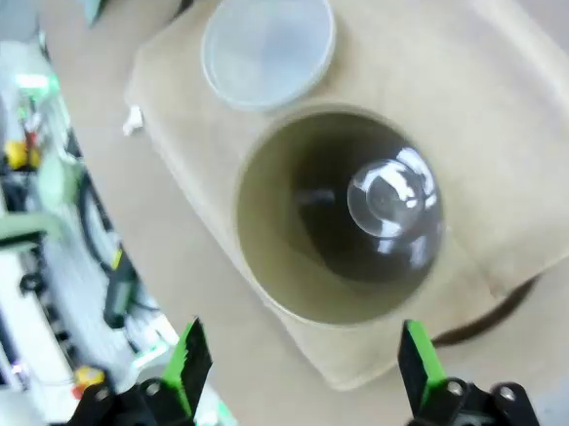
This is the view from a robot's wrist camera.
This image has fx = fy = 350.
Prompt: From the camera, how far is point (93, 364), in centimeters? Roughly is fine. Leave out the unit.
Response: 72

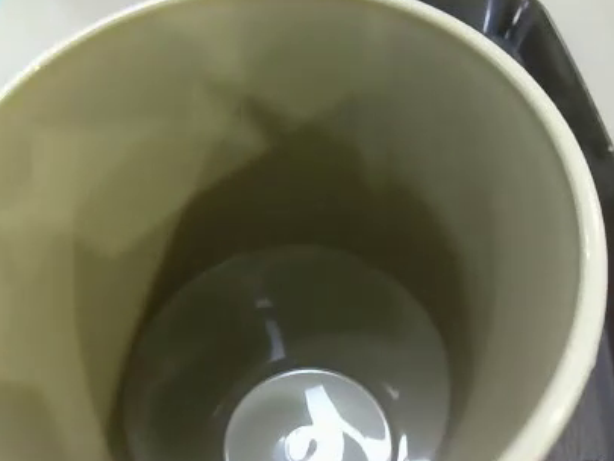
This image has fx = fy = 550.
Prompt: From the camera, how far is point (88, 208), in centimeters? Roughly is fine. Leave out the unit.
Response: 12

